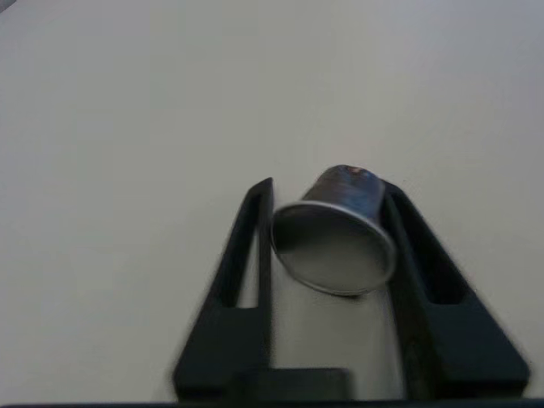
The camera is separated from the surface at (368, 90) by 0.16 m.
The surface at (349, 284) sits 0.10 m from the camera.
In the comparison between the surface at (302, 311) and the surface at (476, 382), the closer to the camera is the surface at (476, 382).
